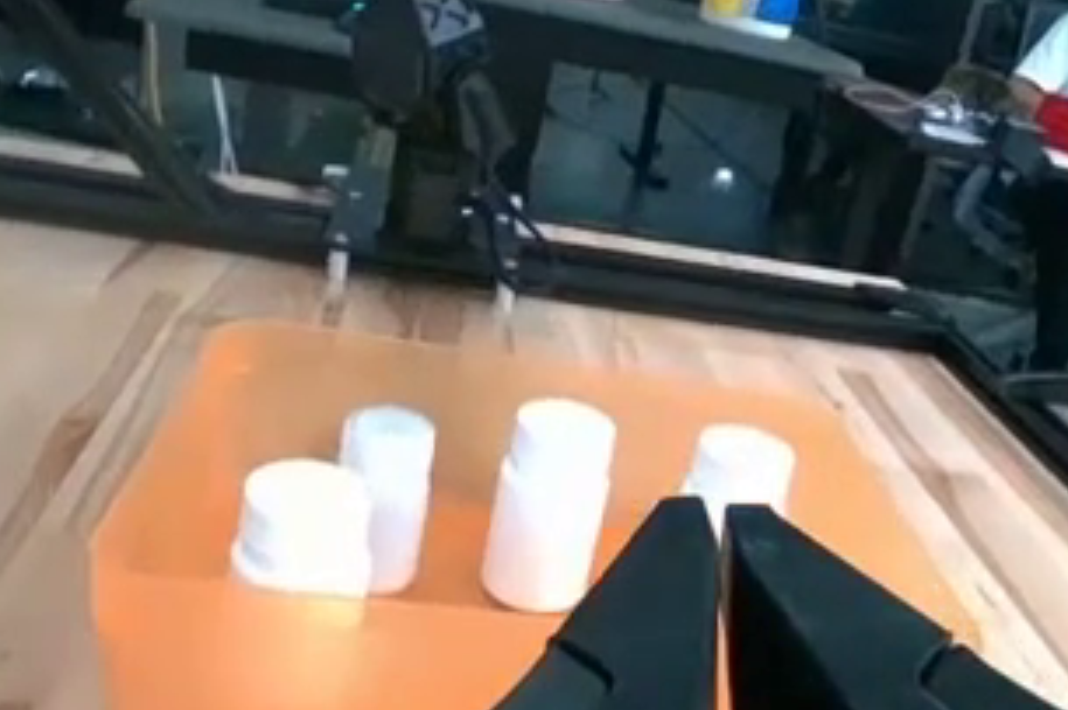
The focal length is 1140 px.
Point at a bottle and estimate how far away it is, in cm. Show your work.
Position in the image: (551, 498)
Edges: (499, 496), (602, 516)
Apparent size = √((602 − 499)² + (516 − 496)²) = 105 px
Physical size ≈ 3.8 cm
Depth = focal length × physical size / apparent size = 1140 × 3.8 / 105 = 41.3 cm
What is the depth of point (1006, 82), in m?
2.815
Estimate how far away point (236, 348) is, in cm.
44.4
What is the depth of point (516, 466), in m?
0.410
